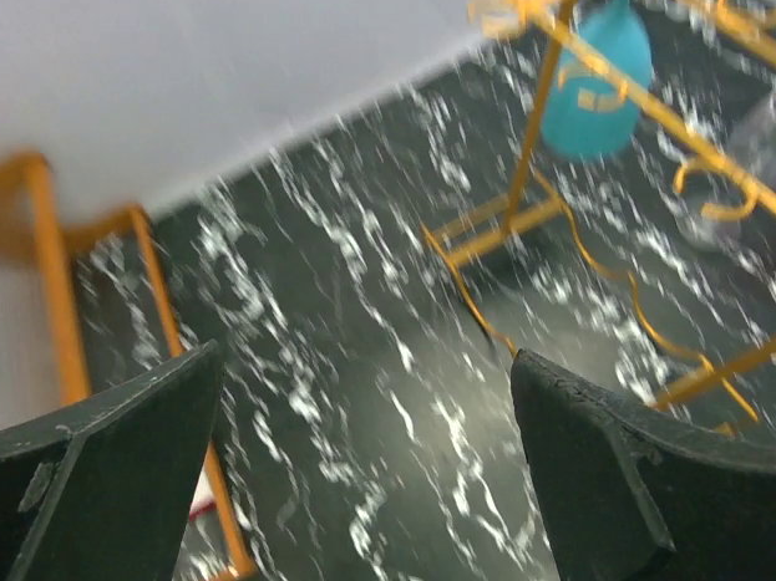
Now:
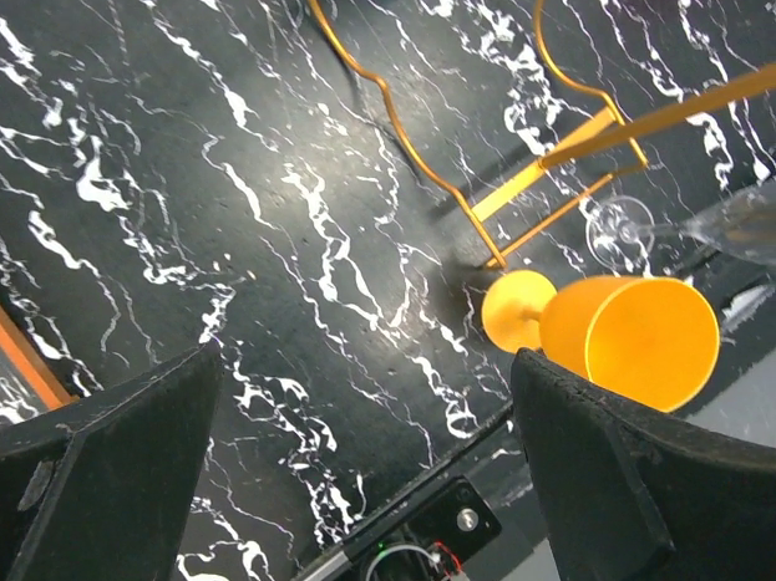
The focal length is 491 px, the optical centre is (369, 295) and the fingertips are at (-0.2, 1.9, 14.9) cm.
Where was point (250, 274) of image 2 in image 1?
[399, 479]
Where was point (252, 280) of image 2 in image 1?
[399, 485]
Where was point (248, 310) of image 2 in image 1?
[393, 510]
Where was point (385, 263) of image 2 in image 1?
[511, 485]
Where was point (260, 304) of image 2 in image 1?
[404, 506]
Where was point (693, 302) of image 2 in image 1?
out of view
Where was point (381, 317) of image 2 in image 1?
[507, 536]
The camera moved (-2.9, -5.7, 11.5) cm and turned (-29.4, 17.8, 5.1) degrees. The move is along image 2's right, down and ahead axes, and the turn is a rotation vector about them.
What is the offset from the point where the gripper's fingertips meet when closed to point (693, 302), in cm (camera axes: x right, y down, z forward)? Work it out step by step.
Same point in image 1: out of view, so can't triangulate
Depth by eye ≈ 28.2 cm
Right of the camera ≈ 18.9 cm
Down from the camera ≈ 0.4 cm
Offset = (right, down, depth) - fingertips = (18.9, 0.4, 28.2) - (-0.2, 1.9, 14.9) = (19.1, -1.5, 13.3) cm
If I closed now, would that point be between the fingertips? no
